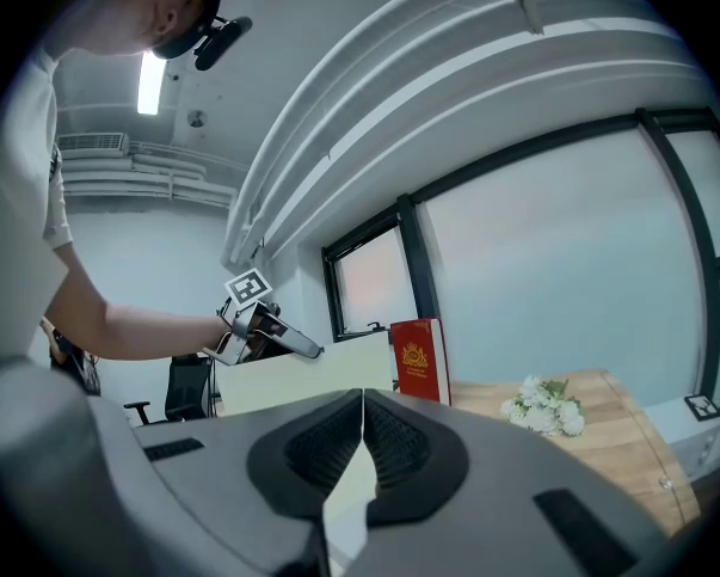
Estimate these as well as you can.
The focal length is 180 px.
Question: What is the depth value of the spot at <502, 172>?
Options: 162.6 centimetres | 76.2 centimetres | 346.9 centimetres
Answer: 76.2 centimetres

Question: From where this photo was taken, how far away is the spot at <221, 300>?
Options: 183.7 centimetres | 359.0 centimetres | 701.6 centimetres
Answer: 183.7 centimetres

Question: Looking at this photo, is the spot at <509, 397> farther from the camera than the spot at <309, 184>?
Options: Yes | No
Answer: No

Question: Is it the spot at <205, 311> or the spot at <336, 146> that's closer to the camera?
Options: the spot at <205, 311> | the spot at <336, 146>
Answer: the spot at <336, 146>

